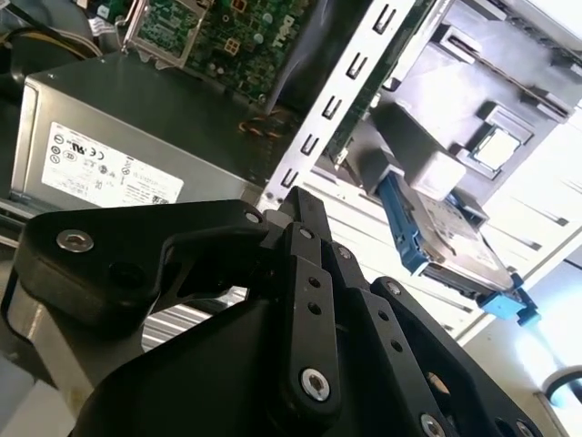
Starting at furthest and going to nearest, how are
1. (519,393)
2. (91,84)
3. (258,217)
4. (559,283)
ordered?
(519,393) → (559,283) → (91,84) → (258,217)

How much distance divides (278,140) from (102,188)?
0.129m

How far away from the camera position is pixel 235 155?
0.780ft

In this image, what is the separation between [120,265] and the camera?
0.235ft

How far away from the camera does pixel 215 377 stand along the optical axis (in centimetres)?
6.3

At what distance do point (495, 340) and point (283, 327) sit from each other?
2.066 meters

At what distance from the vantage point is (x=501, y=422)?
0.076 metres

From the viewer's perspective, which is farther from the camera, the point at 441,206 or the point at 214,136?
the point at 441,206

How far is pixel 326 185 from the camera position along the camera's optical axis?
1.279 ft

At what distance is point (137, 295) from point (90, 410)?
0.020 m

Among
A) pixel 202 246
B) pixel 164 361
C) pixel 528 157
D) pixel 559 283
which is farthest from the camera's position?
pixel 559 283

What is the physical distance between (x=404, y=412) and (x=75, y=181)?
224mm

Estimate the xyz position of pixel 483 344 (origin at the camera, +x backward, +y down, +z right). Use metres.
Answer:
(-1.793, 0.637, 0.971)

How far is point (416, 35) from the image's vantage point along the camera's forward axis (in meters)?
0.242

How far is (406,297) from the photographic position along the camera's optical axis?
11.3 centimetres

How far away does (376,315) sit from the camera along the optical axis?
0.295ft

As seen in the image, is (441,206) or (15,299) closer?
(15,299)

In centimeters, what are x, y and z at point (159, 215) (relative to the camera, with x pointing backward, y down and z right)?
(-9.0, -0.1, -3.3)

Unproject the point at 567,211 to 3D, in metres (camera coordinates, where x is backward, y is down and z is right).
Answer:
(-0.406, -0.007, 0.317)

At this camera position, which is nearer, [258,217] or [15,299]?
[15,299]

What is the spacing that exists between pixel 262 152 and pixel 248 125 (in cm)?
3.5

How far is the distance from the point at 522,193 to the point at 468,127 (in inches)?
4.44

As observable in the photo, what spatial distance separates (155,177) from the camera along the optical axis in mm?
216
